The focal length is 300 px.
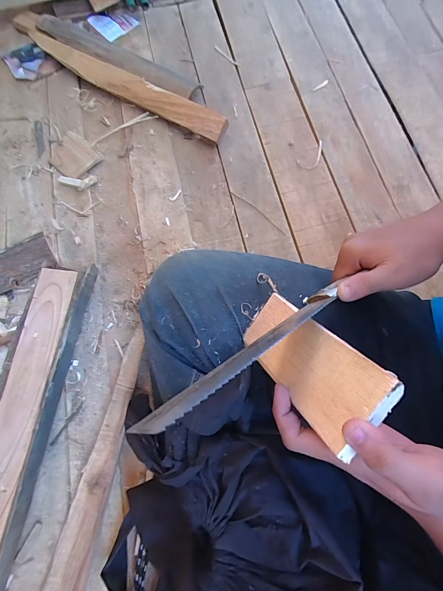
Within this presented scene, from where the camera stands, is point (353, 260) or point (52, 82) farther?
point (52, 82)

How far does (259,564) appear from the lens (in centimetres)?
24.1

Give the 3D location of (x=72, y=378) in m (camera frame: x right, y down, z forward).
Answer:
(-0.239, 0.134, 0.481)

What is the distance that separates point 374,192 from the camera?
572 millimetres

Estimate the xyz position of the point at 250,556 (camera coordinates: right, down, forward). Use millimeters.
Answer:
(24, 212, 244)

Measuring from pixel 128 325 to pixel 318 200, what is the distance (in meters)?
0.421

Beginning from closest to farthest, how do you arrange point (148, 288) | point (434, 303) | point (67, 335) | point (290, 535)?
point (290, 535)
point (148, 288)
point (434, 303)
point (67, 335)

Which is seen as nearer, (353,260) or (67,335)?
(353,260)

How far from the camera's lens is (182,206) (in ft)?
1.902

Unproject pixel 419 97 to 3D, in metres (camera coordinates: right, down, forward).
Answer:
(0.431, -0.431, 0.651)

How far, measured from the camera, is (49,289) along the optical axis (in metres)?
0.466

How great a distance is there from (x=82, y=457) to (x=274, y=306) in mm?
378

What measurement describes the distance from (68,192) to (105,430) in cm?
45.4

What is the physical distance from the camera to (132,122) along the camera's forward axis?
0.641 metres

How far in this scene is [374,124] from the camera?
24.27 inches

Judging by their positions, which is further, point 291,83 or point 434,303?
point 291,83

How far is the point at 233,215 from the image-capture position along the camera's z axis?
1.866 feet

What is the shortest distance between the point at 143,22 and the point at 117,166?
444 mm

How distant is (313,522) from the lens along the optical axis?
0.228 meters

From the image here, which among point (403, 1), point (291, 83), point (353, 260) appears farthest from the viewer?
point (403, 1)

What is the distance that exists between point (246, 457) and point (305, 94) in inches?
28.41

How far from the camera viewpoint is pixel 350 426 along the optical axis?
176mm

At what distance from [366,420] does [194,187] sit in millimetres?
525
